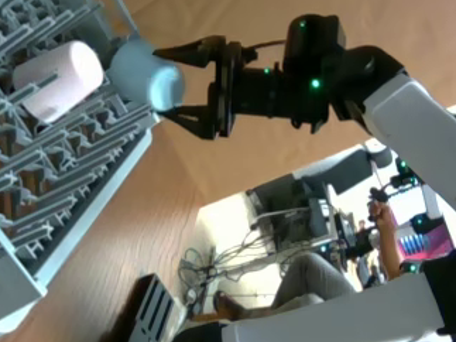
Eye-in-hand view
For the light blue cup at pixel (147, 77), the width is 6.6 cm.
The range from the camera to the light blue cup at pixel (147, 77) is 58.2 cm.
In the real world, the longest dimension of the light blue cup at pixel (147, 77) is about 10.8 cm.
